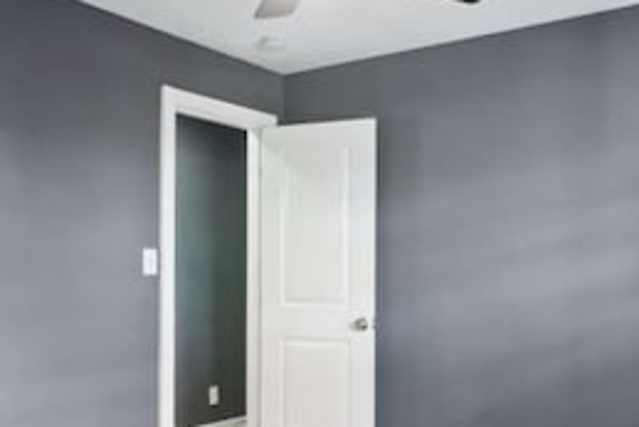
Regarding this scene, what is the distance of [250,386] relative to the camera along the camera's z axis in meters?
4.43

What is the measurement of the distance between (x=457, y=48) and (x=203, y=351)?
2953 millimetres

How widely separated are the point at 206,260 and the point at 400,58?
233 cm

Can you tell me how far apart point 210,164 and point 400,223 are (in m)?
2.17

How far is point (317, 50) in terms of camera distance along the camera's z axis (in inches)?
165

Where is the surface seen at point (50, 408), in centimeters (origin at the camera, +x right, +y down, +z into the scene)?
(-116, 85, 317)

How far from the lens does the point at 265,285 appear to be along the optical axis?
4.42 meters

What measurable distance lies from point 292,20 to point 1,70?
1340mm

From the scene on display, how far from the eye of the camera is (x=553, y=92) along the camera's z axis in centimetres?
366

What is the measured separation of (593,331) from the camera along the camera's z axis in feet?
11.1

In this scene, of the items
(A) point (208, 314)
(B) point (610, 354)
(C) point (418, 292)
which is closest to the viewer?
(B) point (610, 354)

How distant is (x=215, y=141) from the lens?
5.84 meters

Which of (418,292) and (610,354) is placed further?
(418,292)

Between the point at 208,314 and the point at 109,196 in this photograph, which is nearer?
the point at 109,196

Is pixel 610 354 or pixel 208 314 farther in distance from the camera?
pixel 208 314

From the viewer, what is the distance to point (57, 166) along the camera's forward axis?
3314 millimetres

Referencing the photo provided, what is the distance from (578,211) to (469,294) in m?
0.69

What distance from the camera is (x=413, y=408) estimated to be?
393cm

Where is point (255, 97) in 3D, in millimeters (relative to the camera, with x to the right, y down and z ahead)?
(-367, -656, 4459)

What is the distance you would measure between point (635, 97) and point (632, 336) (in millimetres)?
1092

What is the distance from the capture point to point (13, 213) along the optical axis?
3129mm

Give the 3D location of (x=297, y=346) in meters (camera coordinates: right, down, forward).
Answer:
(-0.12, 0.78, 4.23)

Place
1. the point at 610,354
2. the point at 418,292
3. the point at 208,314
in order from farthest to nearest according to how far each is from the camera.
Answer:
1. the point at 208,314
2. the point at 418,292
3. the point at 610,354
